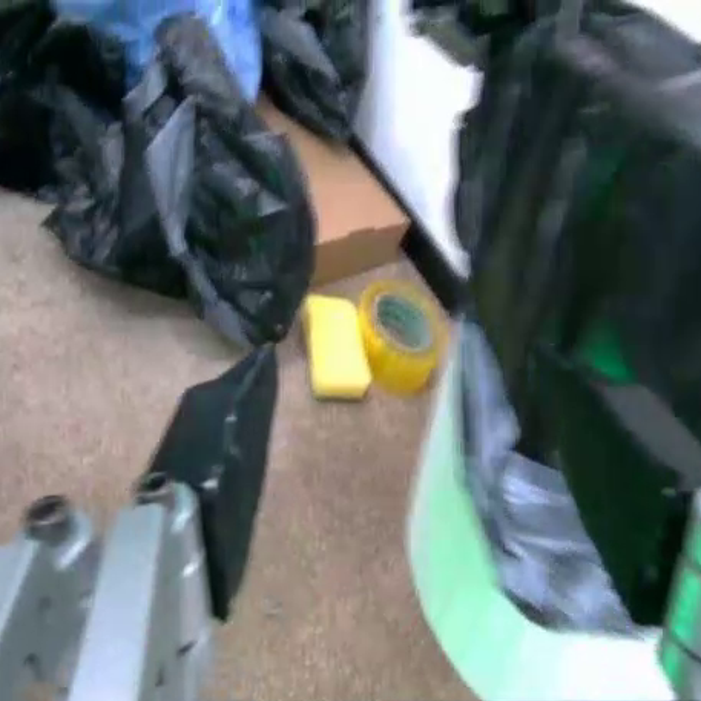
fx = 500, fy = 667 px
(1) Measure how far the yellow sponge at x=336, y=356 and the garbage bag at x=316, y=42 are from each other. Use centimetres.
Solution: roughly 38.4 centimetres
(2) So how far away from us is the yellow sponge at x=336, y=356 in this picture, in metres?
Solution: roughly 0.604 metres
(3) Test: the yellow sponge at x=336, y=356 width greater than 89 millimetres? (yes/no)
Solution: no
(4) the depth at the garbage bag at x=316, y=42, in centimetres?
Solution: roughly 74.5 centimetres
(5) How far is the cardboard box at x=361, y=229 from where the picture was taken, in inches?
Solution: roughly 27.9 inches
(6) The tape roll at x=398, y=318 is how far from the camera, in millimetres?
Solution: roughly 687 millimetres
